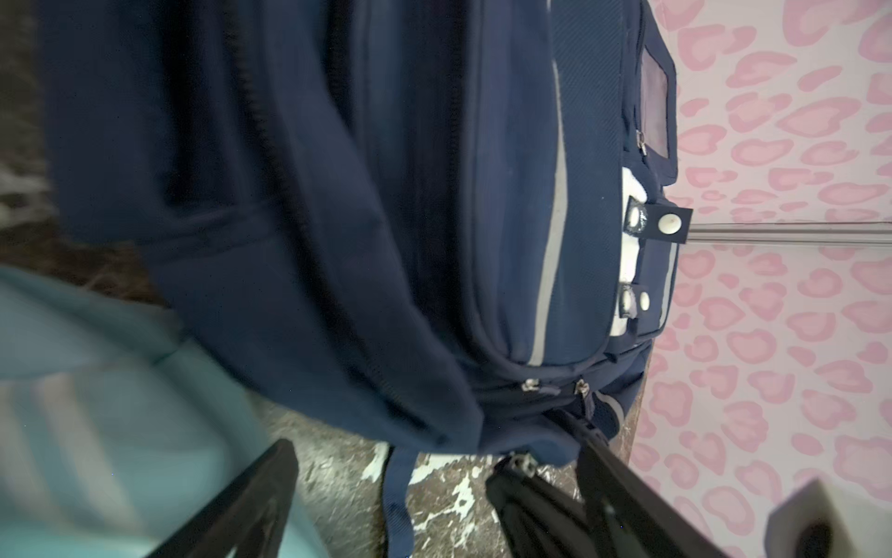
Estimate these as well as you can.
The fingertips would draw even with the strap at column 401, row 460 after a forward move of 7.3 cm.
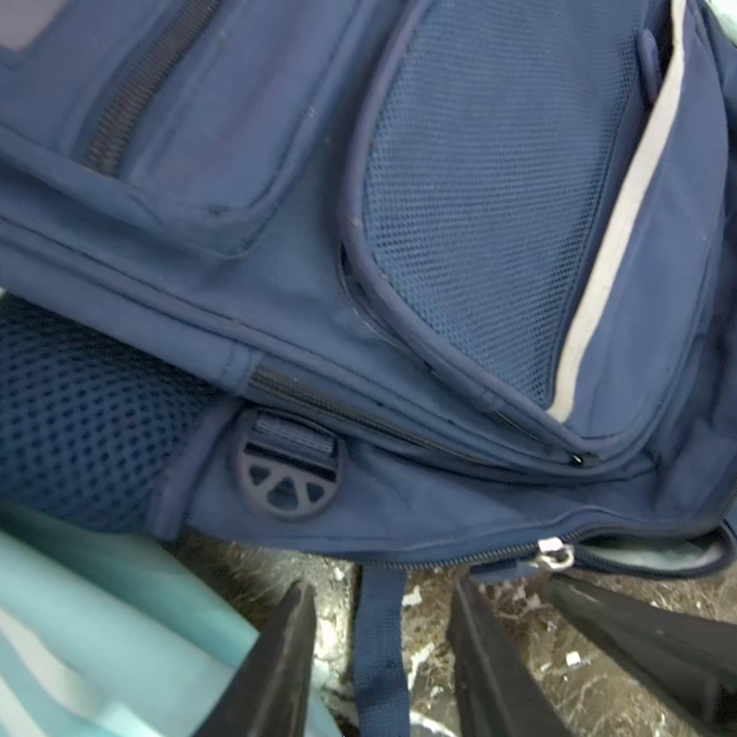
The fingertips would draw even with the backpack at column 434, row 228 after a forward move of 6.4 cm.
